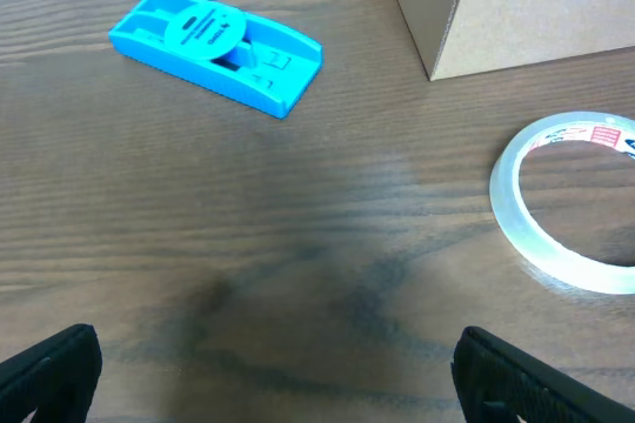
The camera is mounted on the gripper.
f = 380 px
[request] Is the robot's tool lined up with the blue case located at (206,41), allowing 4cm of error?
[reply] no
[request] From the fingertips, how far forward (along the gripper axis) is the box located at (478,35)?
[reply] 16.4cm
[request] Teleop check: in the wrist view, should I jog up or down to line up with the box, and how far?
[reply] up by 6.7cm
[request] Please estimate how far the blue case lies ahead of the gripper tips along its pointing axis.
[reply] 18.8cm
